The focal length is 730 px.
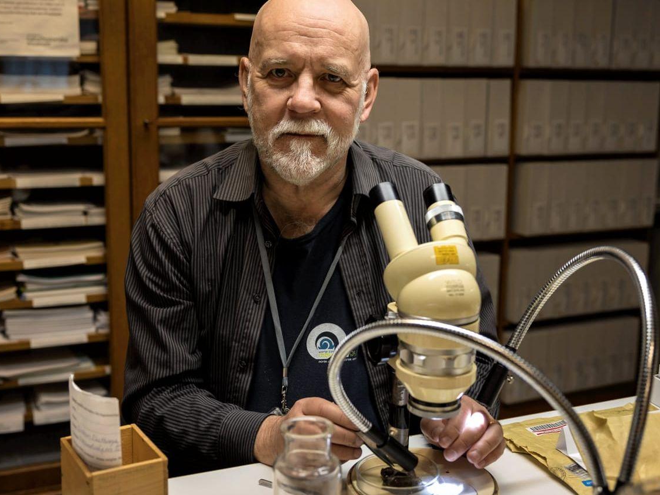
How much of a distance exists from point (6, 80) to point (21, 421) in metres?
1.19

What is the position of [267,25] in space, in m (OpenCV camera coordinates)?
(-0.13, -0.45, 1.48)

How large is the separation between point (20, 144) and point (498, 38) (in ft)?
6.29

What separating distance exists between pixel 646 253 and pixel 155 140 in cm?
230

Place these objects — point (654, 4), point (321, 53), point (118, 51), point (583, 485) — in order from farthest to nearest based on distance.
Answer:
1. point (654, 4)
2. point (118, 51)
3. point (321, 53)
4. point (583, 485)

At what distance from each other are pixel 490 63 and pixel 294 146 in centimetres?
184

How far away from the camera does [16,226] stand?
98.1 inches

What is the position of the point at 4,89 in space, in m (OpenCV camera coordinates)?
(-1.10, -0.54, 2.44)

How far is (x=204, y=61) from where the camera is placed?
8.64 ft

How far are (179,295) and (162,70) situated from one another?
141cm

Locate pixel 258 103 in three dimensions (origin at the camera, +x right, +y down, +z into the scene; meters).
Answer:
(-0.15, -0.29, 1.48)

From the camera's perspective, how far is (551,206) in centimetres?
326

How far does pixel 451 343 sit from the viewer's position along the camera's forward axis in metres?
0.84

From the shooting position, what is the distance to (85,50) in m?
2.48

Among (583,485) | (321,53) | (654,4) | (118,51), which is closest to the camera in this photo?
(583,485)

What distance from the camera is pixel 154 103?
253 cm

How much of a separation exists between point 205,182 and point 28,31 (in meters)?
1.26

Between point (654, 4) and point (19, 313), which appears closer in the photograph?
point (19, 313)

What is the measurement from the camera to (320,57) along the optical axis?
1.43 m

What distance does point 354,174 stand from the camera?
1606 mm

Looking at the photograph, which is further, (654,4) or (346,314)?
(654,4)

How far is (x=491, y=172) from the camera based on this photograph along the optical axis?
10.2ft

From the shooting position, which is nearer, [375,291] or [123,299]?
[375,291]
